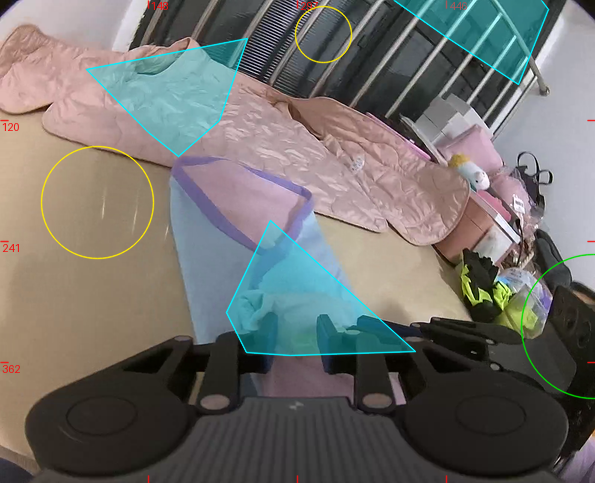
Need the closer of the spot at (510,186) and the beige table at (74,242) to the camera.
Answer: beige table at (74,242)
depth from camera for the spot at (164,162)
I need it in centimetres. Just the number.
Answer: 24.4
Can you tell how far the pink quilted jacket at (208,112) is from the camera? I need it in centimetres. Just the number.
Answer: 41.0
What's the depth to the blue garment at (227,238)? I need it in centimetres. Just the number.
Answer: 21.8
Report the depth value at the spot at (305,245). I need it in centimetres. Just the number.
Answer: 26.8
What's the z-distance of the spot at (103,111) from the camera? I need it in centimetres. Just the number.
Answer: 23.8
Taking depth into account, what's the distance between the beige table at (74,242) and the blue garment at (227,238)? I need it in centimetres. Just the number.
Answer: 12.0
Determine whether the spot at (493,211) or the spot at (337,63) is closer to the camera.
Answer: spot at (493,211)
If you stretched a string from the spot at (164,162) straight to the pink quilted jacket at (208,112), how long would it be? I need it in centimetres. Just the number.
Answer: 22.3
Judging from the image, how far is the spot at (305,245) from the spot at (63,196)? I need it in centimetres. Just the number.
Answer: 22.3
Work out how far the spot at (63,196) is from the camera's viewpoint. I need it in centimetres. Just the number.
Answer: 15.3
